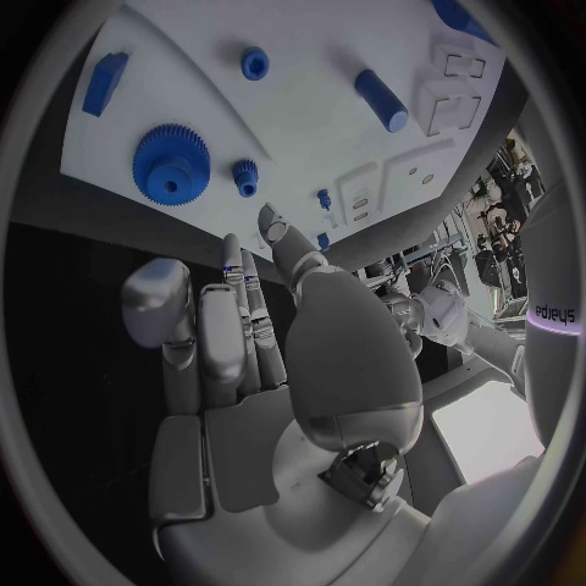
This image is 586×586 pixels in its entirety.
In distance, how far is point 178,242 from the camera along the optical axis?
188 mm

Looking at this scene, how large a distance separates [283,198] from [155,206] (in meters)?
0.14

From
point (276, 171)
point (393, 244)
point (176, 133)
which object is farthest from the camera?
point (393, 244)

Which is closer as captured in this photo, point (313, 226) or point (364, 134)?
point (364, 134)

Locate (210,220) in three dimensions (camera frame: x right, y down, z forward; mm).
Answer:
(-90, -67, 171)

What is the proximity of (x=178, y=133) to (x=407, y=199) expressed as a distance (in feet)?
1.04

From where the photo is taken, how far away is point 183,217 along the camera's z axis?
0.491ft

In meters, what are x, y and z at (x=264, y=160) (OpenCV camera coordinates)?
(-0.021, -0.093, 0.127)

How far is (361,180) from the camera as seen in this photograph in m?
0.17

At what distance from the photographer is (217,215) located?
0.17 metres

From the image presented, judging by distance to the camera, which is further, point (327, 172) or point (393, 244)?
point (393, 244)

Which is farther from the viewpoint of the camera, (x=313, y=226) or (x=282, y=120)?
(x=313, y=226)

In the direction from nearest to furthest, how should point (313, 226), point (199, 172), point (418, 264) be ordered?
1. point (199, 172)
2. point (313, 226)
3. point (418, 264)

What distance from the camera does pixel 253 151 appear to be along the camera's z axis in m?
0.12

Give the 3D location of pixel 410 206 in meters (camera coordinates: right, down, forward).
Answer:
(0.239, -0.134, 0.253)

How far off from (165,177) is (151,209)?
7.4 cm

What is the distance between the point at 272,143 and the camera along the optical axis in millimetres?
105

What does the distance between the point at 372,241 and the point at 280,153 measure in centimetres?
36.6

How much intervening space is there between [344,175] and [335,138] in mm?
55

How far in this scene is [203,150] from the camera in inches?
3.52

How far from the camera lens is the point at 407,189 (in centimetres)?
19.7

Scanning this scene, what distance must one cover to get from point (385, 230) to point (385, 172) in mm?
224

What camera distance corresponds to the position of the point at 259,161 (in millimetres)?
126
